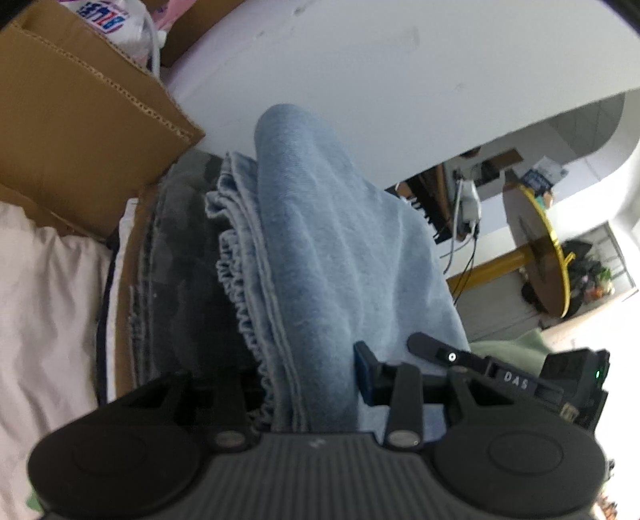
What is the distance between the camera and the point at [493, 163] in centimetres?
=> 254.7
Please give distance of the point at [247, 57] from the point at [223, 453]. Answer in centimetres.
=> 23.1
Can you tell if the point at [376, 263] is more than 7cm away from the camera? Answer yes or no.
=> yes
Which has the larger depth value, the point at [223, 453] or the point at [177, 170]?
=> point at [177, 170]
distance camera the point at [541, 179]
Answer in centimetres.
=> 76.4
